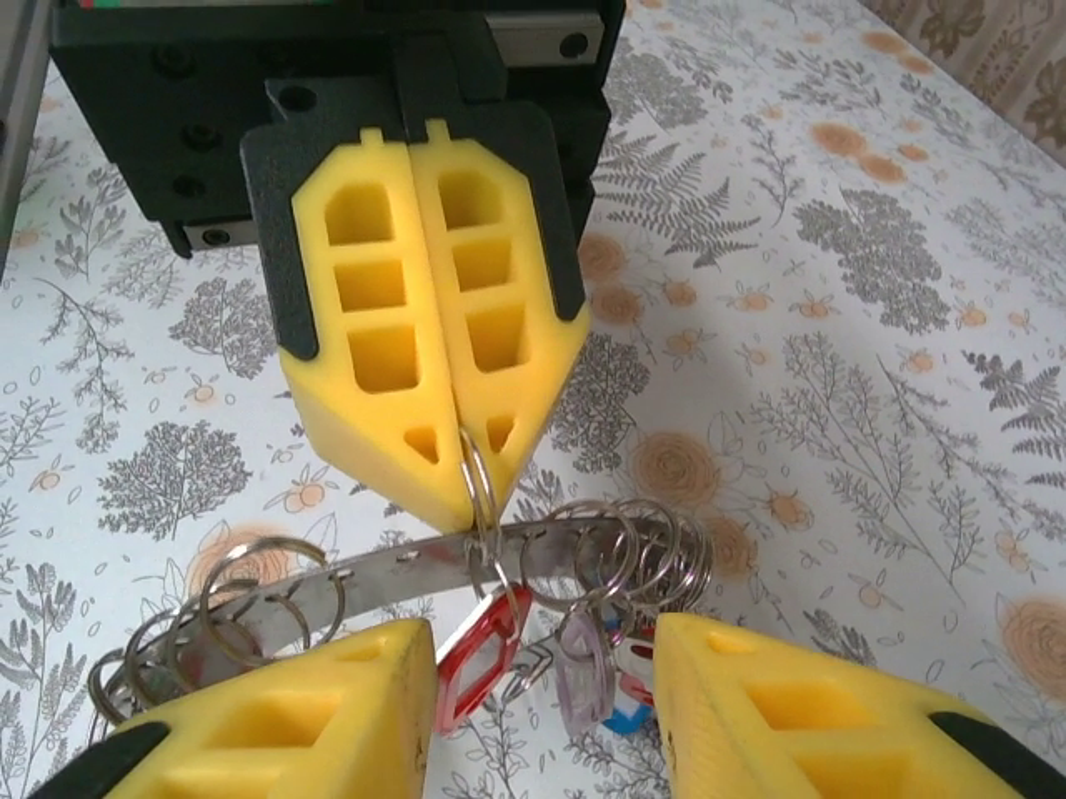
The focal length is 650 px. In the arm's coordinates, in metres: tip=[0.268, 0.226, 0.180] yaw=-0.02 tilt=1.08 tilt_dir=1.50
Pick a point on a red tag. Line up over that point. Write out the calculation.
Red tag: pixel (475, 656)
Spot straight below the gripper: (499, 782)
Gap right in the image ≈ -0.010 m
Gap up in the image ≈ 0.005 m
Image right, in the arm's axes = (cos(yaw), sin(yaw)) = (cos(-0.02), sin(-0.02)) = (1.000, -0.020)
Image up, in the arm's axes = (-sin(yaw), cos(yaw)) = (0.020, 1.000)
Move = gap right * image right + gap up * image up = -0.010 * (1.000, -0.020) + 0.005 * (0.020, 1.000) = (-0.010, 0.005) m
Target = tip + move = (0.268, 0.226) + (-0.010, 0.005) = (0.258, 0.231) m
Distance to move = sqrt((-0.010)^2 + 0.005^2) = 0.011 m
Lined up to begin with (within 0.02 m)? 0.011 < 0.02, so yes
